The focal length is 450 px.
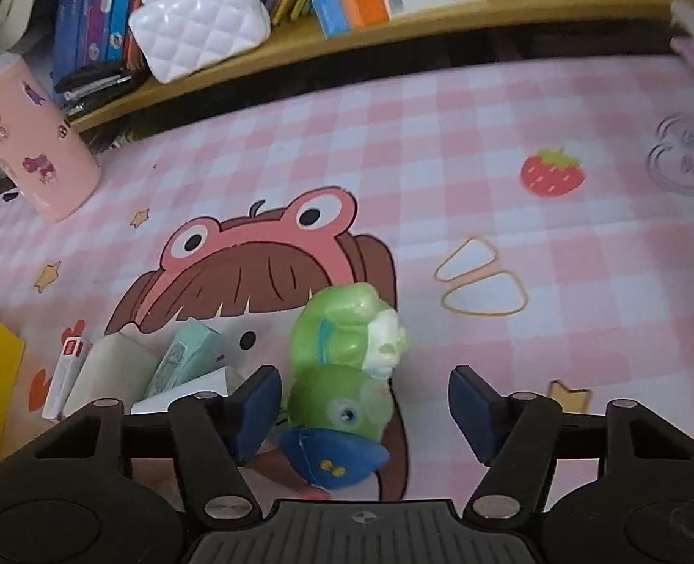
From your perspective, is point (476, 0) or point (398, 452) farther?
point (476, 0)

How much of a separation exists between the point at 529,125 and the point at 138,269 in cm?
28.6

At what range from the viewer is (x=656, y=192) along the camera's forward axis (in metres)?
0.207

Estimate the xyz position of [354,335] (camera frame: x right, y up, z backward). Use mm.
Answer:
(3, -19, -165)

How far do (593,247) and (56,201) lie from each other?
45.2 cm

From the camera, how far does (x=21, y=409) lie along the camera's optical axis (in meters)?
0.260

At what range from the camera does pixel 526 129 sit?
0.266 metres

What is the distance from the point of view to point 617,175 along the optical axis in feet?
0.731

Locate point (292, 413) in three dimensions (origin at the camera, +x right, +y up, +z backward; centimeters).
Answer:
(-2.0, -4.7, -15.9)

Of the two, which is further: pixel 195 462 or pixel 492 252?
pixel 492 252

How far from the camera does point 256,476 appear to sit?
188 mm

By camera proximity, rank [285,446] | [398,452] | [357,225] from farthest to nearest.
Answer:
[357,225] > [398,452] > [285,446]

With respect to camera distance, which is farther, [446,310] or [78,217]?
[78,217]

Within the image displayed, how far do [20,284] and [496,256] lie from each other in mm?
415

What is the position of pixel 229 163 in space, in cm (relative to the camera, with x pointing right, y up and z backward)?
(-9.4, 9.4, -34.6)

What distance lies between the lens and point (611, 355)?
169mm

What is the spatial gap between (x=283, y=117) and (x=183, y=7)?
0.147 m

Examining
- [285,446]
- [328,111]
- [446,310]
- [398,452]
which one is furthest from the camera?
[328,111]

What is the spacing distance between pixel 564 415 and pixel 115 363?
20.3 centimetres

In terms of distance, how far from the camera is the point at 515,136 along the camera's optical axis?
266mm

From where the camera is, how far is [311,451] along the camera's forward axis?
148 millimetres

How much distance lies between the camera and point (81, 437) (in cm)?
7.6

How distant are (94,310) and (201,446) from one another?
0.882 ft
